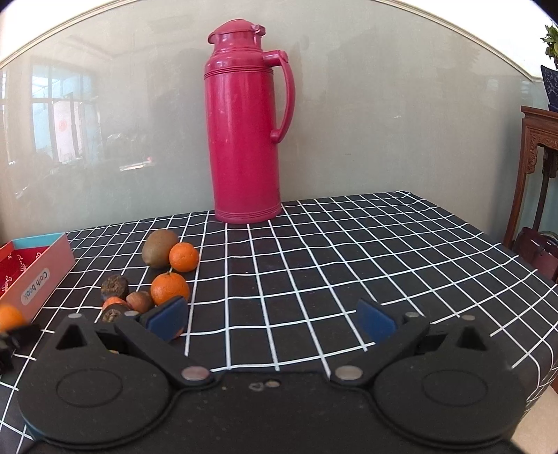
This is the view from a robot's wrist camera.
Straight-line distance, the point at (145,288) to the point at (201,94) (centimeters)?

40.3 cm.

ok so the point at (281,335) and the point at (316,296), which one is further away from the camera in this shot

The point at (316,296).

Say the depth of the point at (244,199). Answer in centimeters.

45.3 cm.

At what distance from the camera does the point at (201,94) appear (centimeters)?

47.0 cm.

What distance separates the point at (349,190) from the camera (centimeters)?

60.8 cm.

The point at (244,199) and the point at (372,230): distance (centimeters)?

22.8 cm.

For this image, is the point at (145,288) less than 10 cm away from the camera? Return a boolean.

False

Estimate how far from the lens the point at (372,230) is. Answer in centimeters.

41.4 cm.

